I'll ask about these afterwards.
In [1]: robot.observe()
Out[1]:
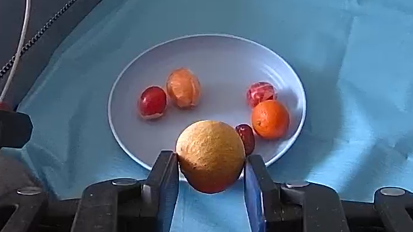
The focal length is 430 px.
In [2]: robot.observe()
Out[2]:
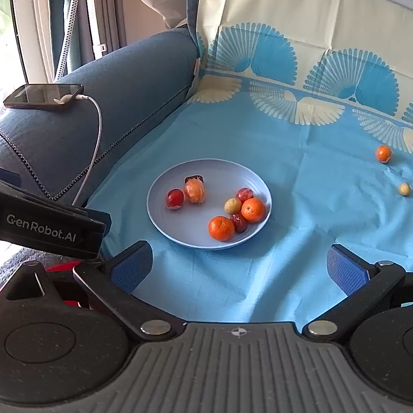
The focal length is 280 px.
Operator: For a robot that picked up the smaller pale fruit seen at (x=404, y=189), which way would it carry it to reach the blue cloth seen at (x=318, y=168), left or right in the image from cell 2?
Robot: left
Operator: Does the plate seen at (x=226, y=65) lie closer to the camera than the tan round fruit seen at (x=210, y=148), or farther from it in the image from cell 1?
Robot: farther
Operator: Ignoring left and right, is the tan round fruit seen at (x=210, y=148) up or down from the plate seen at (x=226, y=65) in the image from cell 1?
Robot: down
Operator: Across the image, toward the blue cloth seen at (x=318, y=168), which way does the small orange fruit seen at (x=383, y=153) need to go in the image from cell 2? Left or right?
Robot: left
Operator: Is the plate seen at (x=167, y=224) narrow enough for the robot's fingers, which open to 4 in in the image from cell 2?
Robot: no
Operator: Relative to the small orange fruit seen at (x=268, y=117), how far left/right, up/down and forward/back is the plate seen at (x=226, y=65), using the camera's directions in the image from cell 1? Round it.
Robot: 1 in to the left, 2 in up and 3 in forward
